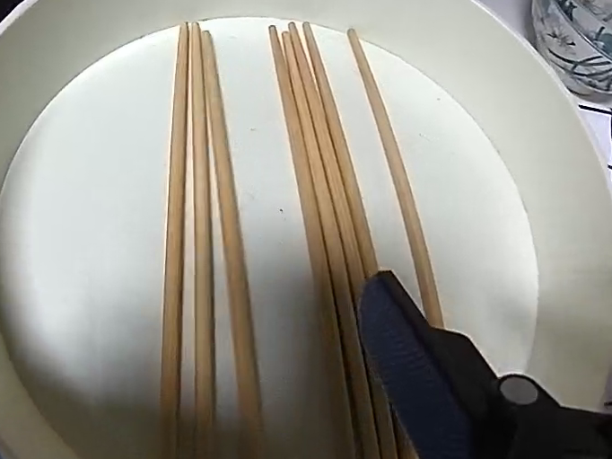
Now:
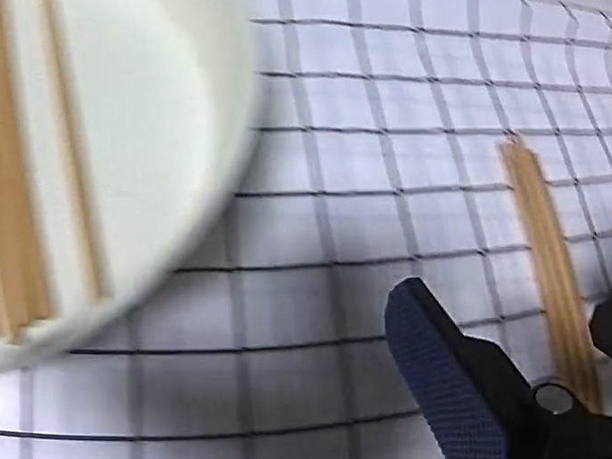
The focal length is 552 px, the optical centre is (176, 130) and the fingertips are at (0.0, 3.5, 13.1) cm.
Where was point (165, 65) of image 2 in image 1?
[497, 204]
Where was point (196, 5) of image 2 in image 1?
[533, 142]
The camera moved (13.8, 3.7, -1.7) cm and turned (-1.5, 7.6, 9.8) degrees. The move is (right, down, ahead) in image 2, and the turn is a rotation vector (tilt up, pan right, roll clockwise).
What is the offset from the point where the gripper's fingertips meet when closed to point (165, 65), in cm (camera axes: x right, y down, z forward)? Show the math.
In image 1: (497, 204)
Lens distortion: too large to triangulate
Depth ≈ 28.9 cm
Right of the camera = (x − centre x) × depth ÷ focal length = (165 − 176) × 28.9 ÷ 552 = -0.6 cm
Down from the camera = (y − centre y) × depth ÷ focal length = (65 − 130) × 28.9 ÷ 552 = -3.4 cm
From the fingertips = (right, down, depth) − fingertips = (-0.6, -3.4, 28.9) − (0.0, 3.5, 13.1) = (-0.6, -6.9, 15.8) cm
Between the fingers? no
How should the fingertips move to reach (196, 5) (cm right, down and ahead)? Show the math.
In image 1: (533, 142)
Lens distortion: too large to triangulate
Depth ≈ 28.0 cm
Right of the camera = (x − centre x) × depth ÷ focal length = (196 − 176) × 28.0 ÷ 552 = 1.0 cm
Down from the camera = (y − centre y) × depth ÷ focal length = (5 − 130) × 28.0 ÷ 552 = -6.3 cm
From the fingertips = (right, down, depth) − fingertips = (1.0, -6.3, 28.0) − (0.0, 3.5, 13.1) = (1.0, -9.8, 14.9) cm
Between the fingers? no
